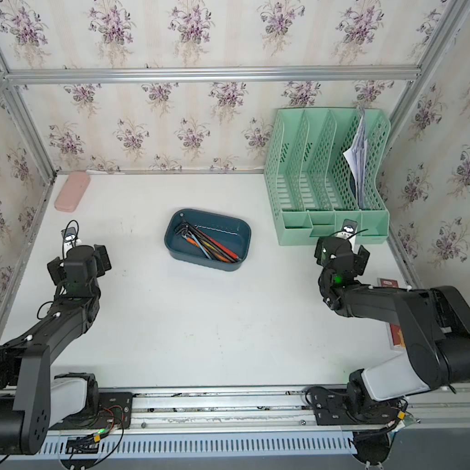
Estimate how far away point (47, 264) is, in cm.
80.0
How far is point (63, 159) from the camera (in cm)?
122.8
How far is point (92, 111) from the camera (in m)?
1.083
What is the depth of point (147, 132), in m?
1.156
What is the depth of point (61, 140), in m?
1.163
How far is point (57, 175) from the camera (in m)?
1.244
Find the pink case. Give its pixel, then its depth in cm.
(76, 184), 115.7 cm
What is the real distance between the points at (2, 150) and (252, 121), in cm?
77.2
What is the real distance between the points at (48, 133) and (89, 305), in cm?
70.4
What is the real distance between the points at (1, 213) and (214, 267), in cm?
64.3
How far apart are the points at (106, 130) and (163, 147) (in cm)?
20.3
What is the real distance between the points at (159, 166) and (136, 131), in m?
0.172
